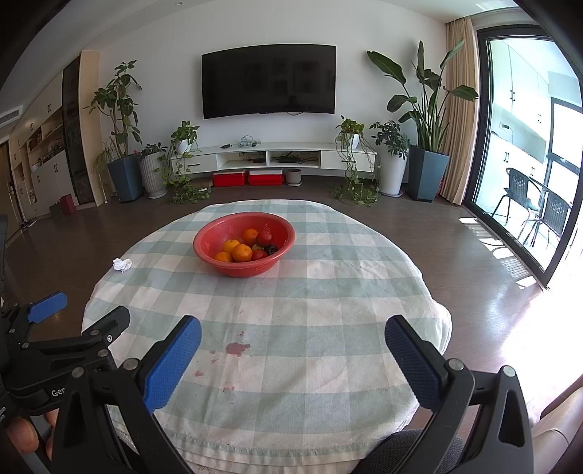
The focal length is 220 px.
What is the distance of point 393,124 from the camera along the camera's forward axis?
5.742 feet

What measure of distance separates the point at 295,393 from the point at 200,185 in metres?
2.35

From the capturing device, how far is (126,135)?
1699 millimetres

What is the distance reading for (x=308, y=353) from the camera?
28.0 centimetres

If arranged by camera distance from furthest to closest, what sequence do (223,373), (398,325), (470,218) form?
(470,218), (223,373), (398,325)

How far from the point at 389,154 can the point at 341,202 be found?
0.69 meters

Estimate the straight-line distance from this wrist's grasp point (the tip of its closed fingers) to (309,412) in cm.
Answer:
16.8

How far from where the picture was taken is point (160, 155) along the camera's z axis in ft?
6.26

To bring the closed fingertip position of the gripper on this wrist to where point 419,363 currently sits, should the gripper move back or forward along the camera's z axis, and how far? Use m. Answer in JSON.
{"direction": "back", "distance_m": 0.057}

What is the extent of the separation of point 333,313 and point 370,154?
6.350ft

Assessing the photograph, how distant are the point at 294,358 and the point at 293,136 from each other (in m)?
2.27

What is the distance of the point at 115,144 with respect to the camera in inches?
70.73

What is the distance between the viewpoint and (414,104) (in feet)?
5.33

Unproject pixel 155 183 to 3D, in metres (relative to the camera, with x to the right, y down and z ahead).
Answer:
(-1.481, -0.757, 2.002)

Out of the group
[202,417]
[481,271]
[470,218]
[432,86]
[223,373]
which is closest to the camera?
[202,417]

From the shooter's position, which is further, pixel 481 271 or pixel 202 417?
pixel 481 271

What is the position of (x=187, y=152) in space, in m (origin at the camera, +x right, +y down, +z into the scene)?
(-1.026, -0.984, 1.862)

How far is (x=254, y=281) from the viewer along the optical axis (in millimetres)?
397

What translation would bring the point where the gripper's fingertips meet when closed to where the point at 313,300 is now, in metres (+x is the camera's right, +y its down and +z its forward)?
(0.033, 0.040, 0.230)

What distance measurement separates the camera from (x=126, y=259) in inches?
16.06

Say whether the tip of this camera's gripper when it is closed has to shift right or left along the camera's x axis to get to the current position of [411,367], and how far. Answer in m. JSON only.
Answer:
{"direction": "right", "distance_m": 0.051}

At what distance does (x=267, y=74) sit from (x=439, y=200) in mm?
2277

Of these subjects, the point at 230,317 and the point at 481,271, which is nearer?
the point at 230,317

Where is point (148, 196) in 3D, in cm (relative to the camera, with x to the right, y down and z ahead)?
(-163.2, -64.5, 211.1)

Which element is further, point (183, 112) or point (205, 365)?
point (183, 112)

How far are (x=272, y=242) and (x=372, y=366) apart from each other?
32.2cm

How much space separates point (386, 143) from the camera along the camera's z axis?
1827mm
